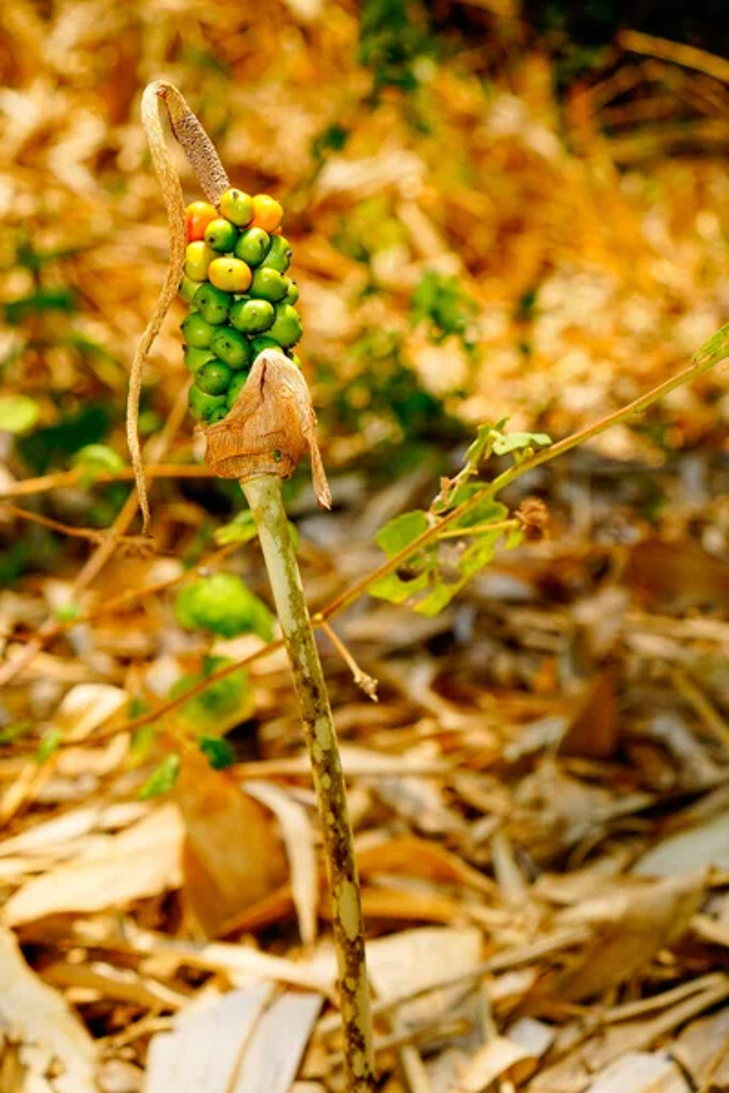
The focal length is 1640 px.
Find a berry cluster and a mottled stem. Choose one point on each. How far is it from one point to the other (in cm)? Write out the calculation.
Berry cluster: at (234, 296), depth ≈ 37.2 cm
Mottled stem: at (323, 775), depth ≈ 39.7 cm
Difference across the image ≈ 11.4 cm
Depth difference = 39.7 - 37.2 = 2.5 cm
Total distance = √(difference across the image² + depth difference²) = √(11.4² + 2.5²) = 11.7 cm
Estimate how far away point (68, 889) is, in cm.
58.5
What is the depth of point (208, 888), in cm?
58.6
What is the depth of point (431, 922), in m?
0.588
